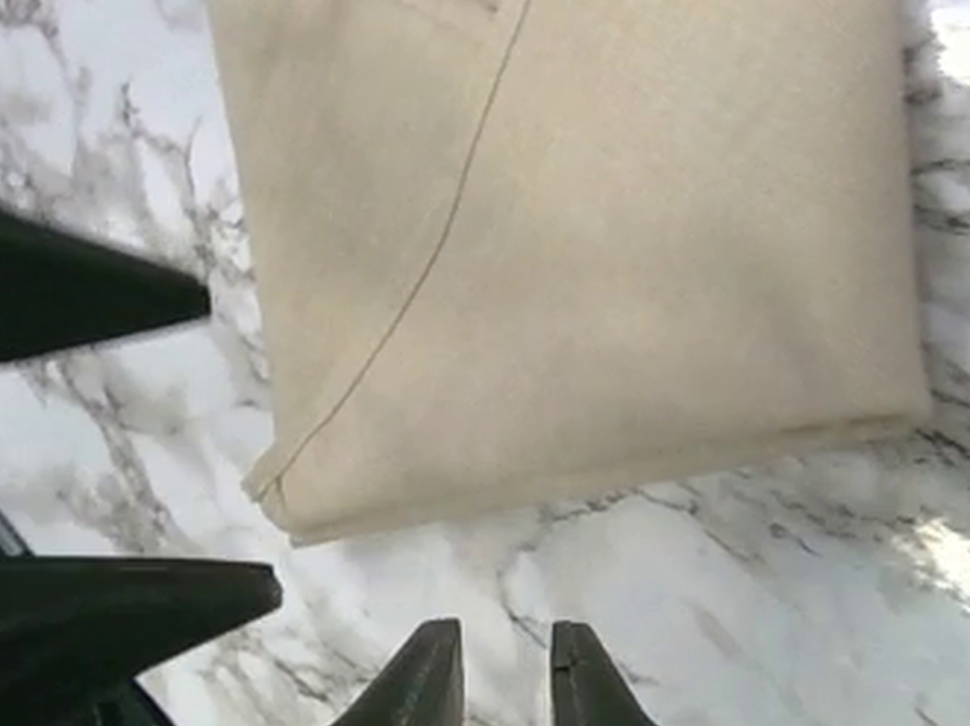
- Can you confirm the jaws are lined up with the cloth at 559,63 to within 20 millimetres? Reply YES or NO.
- NO
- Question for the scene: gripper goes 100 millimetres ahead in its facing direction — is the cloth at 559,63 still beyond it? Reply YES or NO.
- YES
